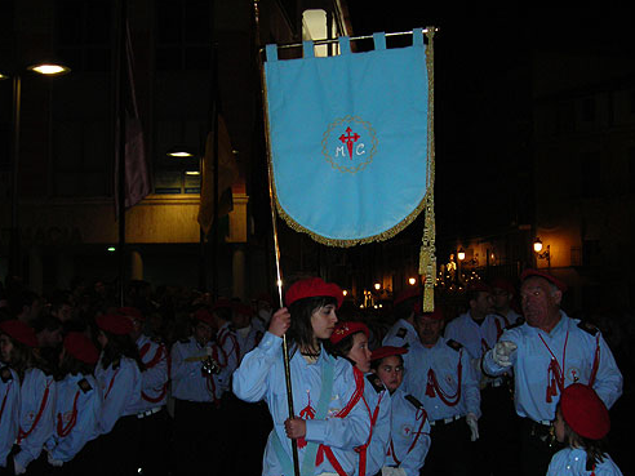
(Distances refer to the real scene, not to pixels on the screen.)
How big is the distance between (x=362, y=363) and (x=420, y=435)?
1372 millimetres

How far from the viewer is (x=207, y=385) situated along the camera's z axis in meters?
10.5

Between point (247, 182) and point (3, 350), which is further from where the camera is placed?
point (247, 182)

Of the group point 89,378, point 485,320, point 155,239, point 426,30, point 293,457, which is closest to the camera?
point 293,457

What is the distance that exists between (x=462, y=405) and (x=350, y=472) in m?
3.38

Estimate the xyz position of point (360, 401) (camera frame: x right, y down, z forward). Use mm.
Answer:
(240, 911, 4828)

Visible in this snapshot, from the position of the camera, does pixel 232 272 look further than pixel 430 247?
Yes

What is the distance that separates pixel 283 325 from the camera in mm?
4538

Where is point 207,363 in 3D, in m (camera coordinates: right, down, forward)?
(-1.32, 1.50, 10.46)

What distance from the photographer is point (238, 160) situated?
26.1m

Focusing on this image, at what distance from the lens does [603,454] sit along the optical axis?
15.8ft

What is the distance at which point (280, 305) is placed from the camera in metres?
4.92

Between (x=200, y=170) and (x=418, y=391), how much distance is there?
631 inches

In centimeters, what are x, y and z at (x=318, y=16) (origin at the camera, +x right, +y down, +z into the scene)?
(3, -903, 3588)

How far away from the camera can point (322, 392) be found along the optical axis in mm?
4731

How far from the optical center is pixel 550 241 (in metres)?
48.9

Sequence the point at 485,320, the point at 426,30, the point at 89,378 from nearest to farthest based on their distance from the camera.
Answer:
the point at 426,30
the point at 89,378
the point at 485,320

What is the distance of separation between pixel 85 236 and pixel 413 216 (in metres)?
22.5

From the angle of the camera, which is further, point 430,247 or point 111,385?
point 111,385

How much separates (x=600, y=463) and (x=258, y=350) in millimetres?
2008

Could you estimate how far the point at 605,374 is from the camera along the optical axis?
246 inches

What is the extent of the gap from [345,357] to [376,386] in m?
0.47

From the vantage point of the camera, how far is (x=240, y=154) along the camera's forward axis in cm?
2606
